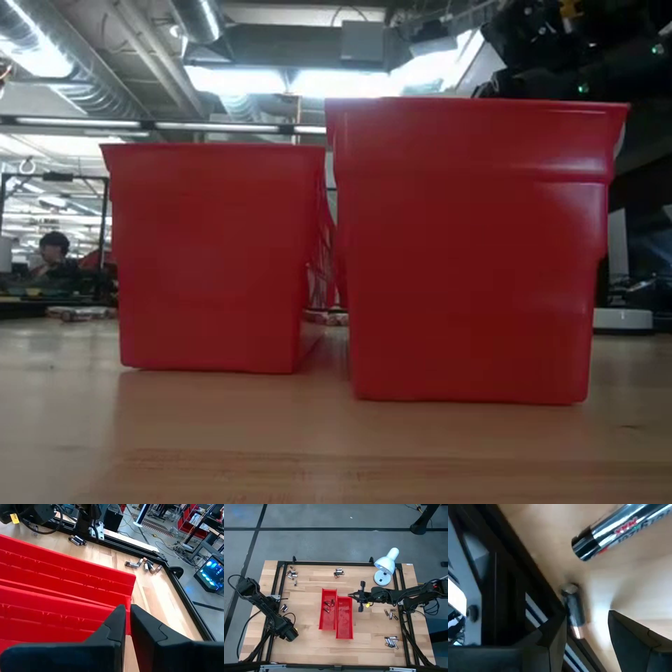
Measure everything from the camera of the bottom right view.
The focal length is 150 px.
nearer of the surface at (496,512) and the surface at (538,641): the surface at (538,641)
the bigger battery at pixel (623,527) distance from viewpoint: 0.064m
measured depth of the surface at (593,543): 0.072m
sensor-to-surface at (630,660) distance: 0.067m
far object the surface at (550,649) vs the surface at (665,574): the surface at (665,574)
